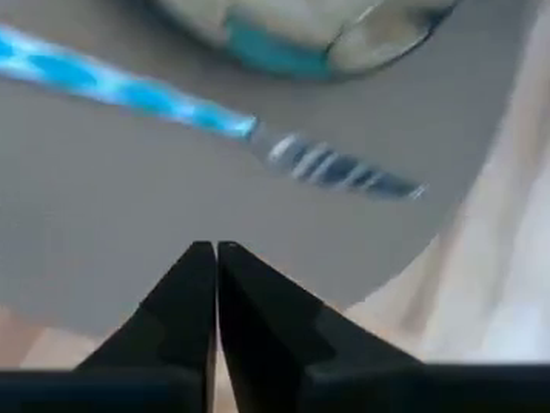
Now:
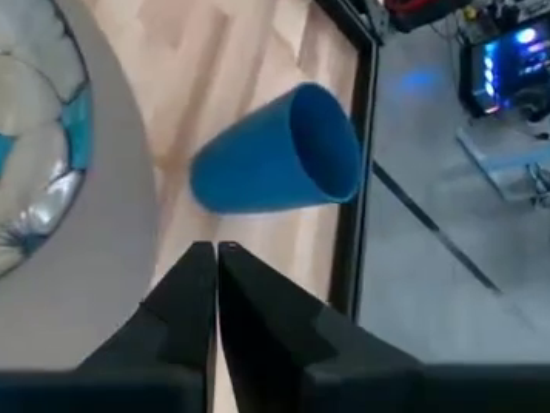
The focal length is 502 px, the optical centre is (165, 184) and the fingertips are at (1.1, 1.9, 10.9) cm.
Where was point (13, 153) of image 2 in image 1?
out of view
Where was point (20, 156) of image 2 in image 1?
out of view
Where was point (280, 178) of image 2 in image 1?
out of view
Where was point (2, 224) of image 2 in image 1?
[398, 0]
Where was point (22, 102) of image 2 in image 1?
out of view
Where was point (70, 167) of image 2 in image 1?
out of view
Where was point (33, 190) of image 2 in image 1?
out of view
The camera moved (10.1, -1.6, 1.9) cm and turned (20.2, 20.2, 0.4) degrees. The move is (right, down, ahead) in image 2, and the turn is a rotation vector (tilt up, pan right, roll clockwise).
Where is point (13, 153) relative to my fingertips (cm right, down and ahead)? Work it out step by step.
Match in image 1: out of view, so can't triangulate
Estimated depth ~ 27.3 cm
Right of the camera = (x - centre x) * depth / focal length = (13 - 165) * 27.3 / 502 = -8.3 cm
Down from the camera = (y - centre y) * depth / focal length = (153 - 184) * 27.3 / 502 = -1.7 cm
From the fingertips = (right, down, depth) - fingertips = (-8.3, -1.7, 27.3) - (1.1, 1.9, 10.9) = (-9.4, -3.6, 16.4) cm
Between the fingers? no
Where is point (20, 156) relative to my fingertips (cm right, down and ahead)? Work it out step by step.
Match in image 1: out of view, so can't triangulate
Estimated depth ~ 27.4 cm
Right of the camera = (x - centre x) * depth / focal length = (20 - 165) * 27.4 / 502 = -7.9 cm
Down from the camera = (y - centre y) * depth / focal length = (156 - 184) * 27.4 / 502 = -1.5 cm
From the fingertips = (right, down, depth) - fingertips = (-7.9, -1.5, 27.4) - (1.1, 1.9, 10.9) = (-9.0, -3.4, 16.5) cm
Between the fingers? no
